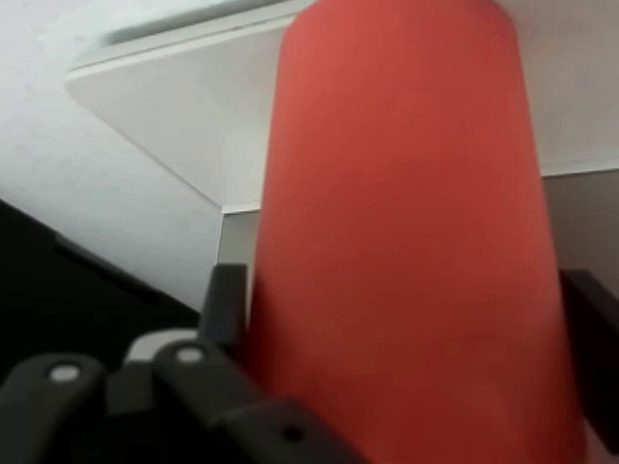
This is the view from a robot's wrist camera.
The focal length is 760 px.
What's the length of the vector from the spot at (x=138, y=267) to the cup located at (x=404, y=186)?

Close to 32.0 centimeters.

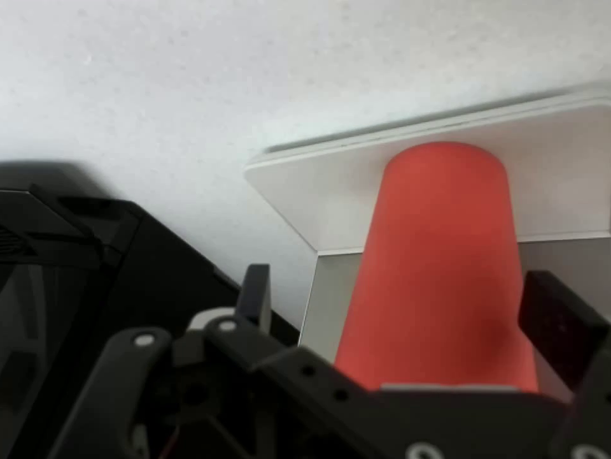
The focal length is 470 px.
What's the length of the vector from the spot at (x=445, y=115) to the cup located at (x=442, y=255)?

Close to 8.7 centimeters.

